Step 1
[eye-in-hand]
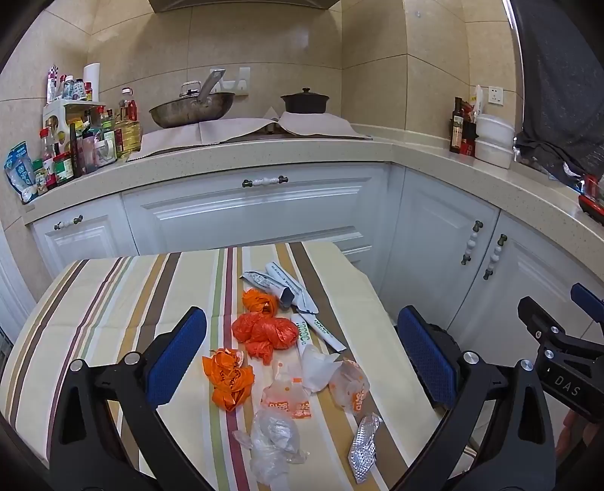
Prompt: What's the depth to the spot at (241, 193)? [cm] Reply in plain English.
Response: 57.9 cm.

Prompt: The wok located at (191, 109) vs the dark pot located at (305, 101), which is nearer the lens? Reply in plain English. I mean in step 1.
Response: The wok, it seems.

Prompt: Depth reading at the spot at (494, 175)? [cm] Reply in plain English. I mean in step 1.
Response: It's roughly 36.5 cm from the lens.

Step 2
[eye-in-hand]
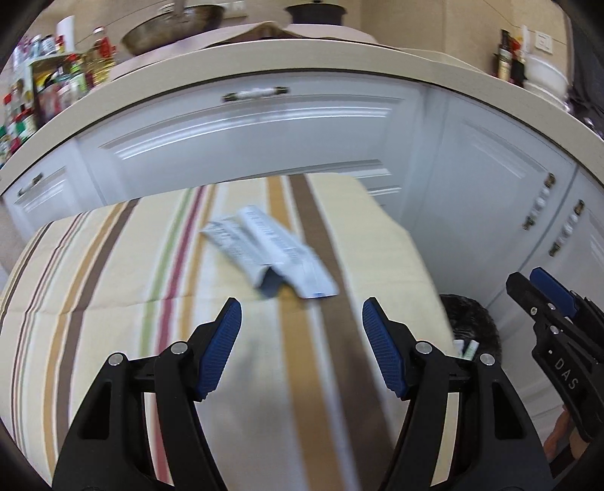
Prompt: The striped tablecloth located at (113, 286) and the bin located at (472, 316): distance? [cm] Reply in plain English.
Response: It comes to 64.7 cm.

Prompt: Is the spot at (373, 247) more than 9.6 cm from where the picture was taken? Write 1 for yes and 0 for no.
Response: 1

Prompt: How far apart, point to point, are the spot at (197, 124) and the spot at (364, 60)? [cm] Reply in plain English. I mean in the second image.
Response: Approximately 34.4 cm.

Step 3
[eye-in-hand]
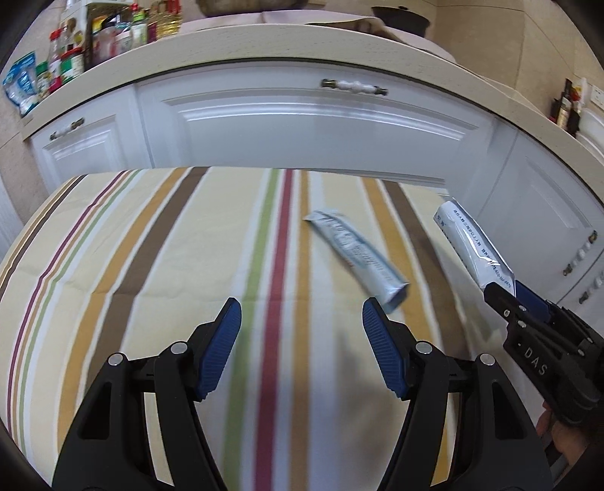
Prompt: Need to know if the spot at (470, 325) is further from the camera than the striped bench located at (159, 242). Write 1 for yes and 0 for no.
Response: 0

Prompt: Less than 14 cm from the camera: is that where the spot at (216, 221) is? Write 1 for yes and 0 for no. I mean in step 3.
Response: 0

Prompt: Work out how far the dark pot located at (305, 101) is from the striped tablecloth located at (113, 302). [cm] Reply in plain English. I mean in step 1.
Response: Approximately 83.7 cm.

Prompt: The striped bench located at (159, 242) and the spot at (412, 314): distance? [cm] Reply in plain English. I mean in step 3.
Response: I get 24.8 cm.

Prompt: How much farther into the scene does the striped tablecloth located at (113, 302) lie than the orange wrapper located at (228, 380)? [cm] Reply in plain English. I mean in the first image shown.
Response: I'd say 11.9 cm.

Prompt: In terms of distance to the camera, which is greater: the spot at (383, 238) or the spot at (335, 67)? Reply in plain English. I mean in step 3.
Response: I think the spot at (335, 67).

